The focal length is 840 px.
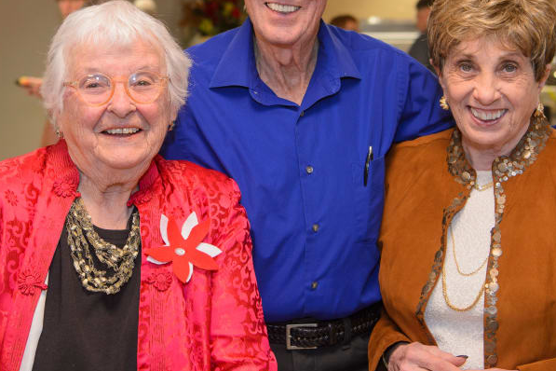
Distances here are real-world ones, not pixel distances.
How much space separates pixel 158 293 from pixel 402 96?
2.68ft

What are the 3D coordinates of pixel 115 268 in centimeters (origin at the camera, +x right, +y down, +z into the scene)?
(-30, 15, 157)

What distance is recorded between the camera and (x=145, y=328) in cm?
155

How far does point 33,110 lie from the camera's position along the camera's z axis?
10830 millimetres

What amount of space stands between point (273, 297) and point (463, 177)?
1.62 feet

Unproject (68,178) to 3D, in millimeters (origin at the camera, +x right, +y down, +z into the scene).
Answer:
(-403, -14, 1619)

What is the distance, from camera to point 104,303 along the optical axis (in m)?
1.57

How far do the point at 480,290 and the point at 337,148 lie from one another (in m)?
0.46

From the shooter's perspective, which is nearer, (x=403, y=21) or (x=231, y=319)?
(x=231, y=319)

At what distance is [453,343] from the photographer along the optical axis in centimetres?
176

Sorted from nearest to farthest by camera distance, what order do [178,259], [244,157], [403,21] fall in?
[178,259]
[244,157]
[403,21]

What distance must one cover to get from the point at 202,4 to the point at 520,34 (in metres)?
6.41

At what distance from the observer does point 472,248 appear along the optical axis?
176 centimetres

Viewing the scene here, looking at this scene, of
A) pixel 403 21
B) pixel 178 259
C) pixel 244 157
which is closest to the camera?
pixel 178 259

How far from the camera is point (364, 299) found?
6.36 ft

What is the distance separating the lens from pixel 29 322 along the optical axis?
1522 mm

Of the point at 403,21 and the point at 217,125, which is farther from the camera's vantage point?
the point at 403,21

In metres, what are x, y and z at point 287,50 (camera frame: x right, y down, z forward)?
(0.02, -0.31, 1.94)

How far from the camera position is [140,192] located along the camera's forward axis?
1662 millimetres

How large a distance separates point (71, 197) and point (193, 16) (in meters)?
6.43

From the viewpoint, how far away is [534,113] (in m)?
1.79

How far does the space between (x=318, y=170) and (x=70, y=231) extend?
0.59 m
